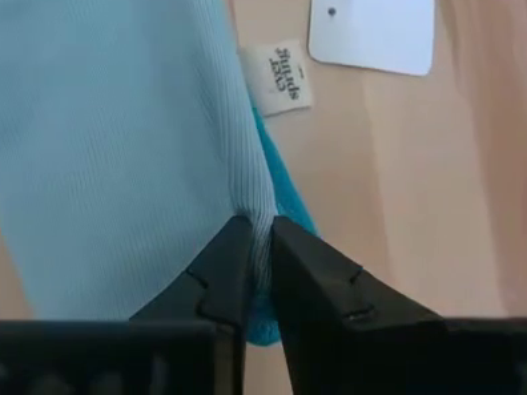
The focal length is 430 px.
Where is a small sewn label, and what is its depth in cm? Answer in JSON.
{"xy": [272, 61], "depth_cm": 15.0}
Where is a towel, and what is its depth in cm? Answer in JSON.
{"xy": [71, 3], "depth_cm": 13.1}
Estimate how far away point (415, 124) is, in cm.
16.0
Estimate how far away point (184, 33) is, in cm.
12.6
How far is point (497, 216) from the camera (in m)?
0.16
